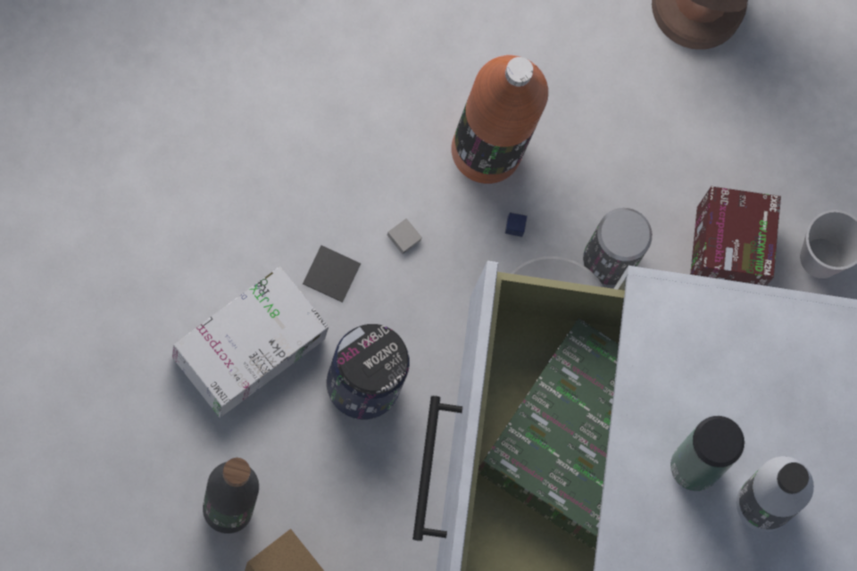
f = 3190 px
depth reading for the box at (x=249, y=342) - 3.8m
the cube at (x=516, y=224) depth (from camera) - 3.9m
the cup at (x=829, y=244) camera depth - 3.9m
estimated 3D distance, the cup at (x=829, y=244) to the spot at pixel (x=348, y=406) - 0.6m
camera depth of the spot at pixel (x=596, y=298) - 3.4m
